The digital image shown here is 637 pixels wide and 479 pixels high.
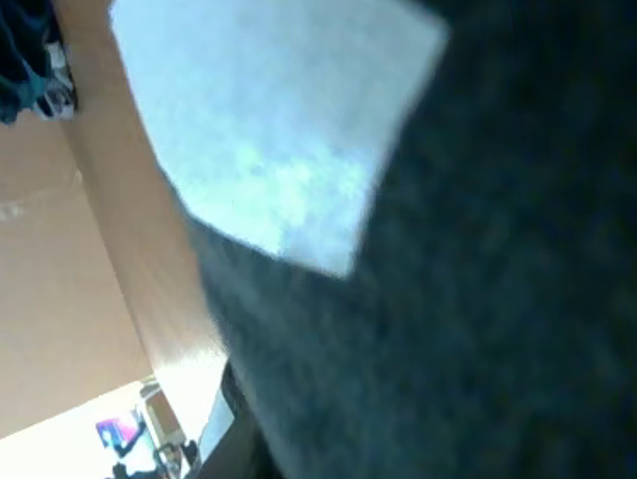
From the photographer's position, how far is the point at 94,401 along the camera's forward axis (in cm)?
100.1

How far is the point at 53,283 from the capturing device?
915 millimetres

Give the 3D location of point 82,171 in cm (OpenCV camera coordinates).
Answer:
(-35.3, -10.1, 80.8)

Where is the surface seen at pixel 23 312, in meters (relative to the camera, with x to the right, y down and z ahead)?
(-0.498, 0.122, 0.902)

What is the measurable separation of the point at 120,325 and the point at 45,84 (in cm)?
60.7

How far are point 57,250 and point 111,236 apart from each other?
0.235 m

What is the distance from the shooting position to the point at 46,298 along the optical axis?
91.6cm

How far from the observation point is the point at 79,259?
0.929 m

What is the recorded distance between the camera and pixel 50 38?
45.7 cm

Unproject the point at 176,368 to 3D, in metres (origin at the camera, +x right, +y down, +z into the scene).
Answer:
(-0.148, 0.134, 0.568)

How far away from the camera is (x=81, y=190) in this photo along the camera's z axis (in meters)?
0.902

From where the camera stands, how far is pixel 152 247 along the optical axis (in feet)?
1.368

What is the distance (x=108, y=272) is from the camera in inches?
37.75

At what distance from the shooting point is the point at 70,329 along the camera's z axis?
3.115 ft

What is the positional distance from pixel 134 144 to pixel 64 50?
0.212 meters
